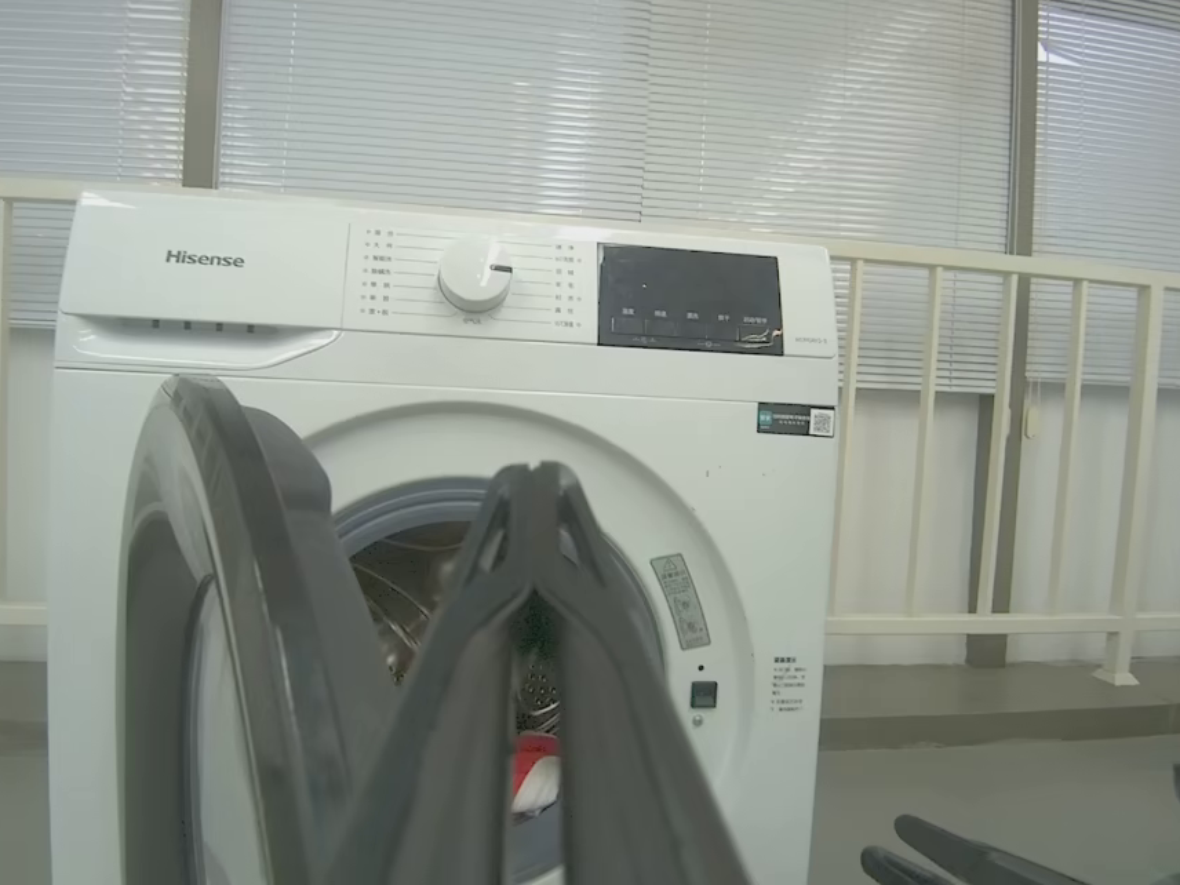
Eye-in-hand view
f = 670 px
To grasp the knob seen at 473,262, what opening width is needed? Roughly is fine.
~5 cm
